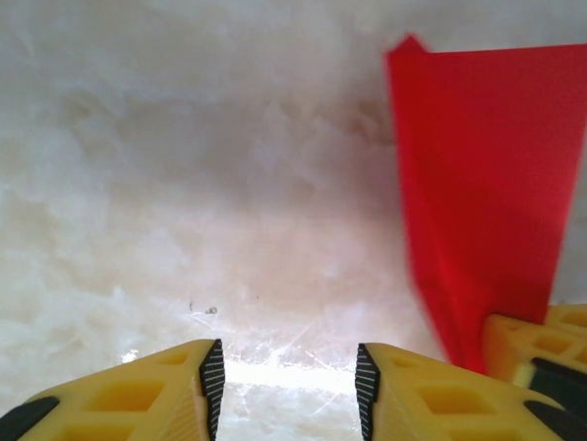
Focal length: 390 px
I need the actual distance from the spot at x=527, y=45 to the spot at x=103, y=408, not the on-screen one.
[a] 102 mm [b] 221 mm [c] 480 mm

[b] 221 mm

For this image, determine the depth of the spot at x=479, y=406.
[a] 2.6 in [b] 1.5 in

[a] 2.6 in

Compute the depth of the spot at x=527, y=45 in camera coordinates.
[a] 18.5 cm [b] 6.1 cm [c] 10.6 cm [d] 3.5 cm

[a] 18.5 cm

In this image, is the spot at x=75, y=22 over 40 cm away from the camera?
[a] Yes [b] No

[b] No

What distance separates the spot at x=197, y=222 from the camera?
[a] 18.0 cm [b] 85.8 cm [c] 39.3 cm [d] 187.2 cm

[a] 18.0 cm

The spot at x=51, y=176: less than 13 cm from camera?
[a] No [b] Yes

[a] No

